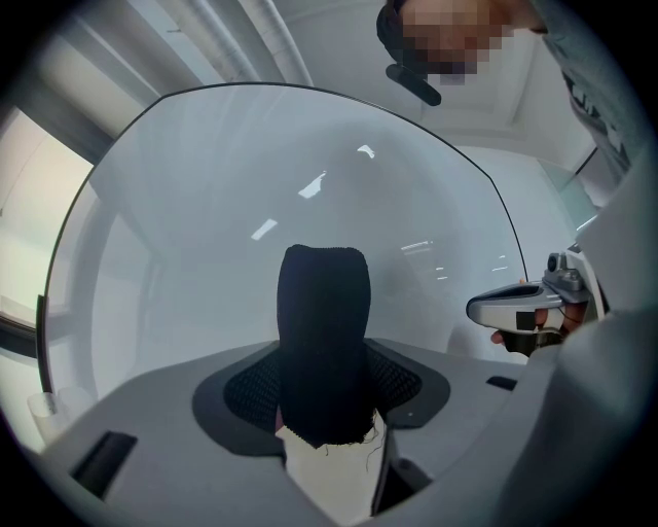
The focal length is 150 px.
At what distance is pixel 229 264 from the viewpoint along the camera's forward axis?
15.1 cm

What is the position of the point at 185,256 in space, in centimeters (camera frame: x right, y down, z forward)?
(-16.7, -0.8, 14.3)

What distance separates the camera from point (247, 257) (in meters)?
0.155

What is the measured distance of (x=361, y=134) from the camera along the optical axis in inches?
8.66

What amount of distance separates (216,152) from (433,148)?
44.6 centimetres

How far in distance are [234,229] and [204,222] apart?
0.042 metres

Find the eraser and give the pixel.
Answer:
(324, 320)

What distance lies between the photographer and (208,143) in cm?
16.0

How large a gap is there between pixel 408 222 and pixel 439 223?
0.067 metres

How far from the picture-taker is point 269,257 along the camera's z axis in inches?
6.21

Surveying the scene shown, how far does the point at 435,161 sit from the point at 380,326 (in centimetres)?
35.8

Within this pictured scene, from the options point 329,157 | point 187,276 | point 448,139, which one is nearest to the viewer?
point 187,276

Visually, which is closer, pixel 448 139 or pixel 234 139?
pixel 234 139

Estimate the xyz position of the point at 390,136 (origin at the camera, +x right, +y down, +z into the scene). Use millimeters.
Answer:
(120, -249, 243)

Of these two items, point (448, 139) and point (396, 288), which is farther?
point (448, 139)

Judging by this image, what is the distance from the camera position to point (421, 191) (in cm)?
21.3

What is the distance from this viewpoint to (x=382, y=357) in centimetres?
7.0

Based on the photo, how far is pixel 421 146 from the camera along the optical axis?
0.266m
